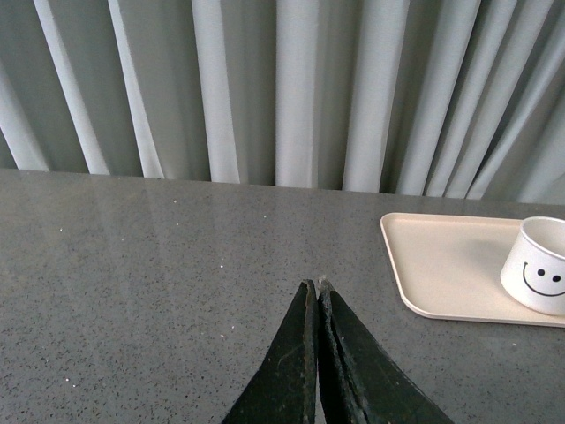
1. How far off is point <139, 165> from whoever took this picture? I need it in mm.
720 millimeters.
2. Is point <510, 317> more remote from the camera than point <248, 388>? True or false?
True.
3. Roughly how far is point <500, 364> from point <248, 388> in the actual scene? I need it in mm.
391 millimeters.
4. So is point <376, 333> further from the camera than 210 millimeters, would you say? True or false?
True.
5. Tell me if point <500, 364> is nearer to the camera than 700 millimeters. True or false?
True.
6. Tell me the distance from the viewpoint to point <60, 391>. I need it in mm.
321 millimeters.
7. What's the as-the-crow-flies distance from point <510, 317> to point <376, 333>? I need it in mm.
165 millimeters.
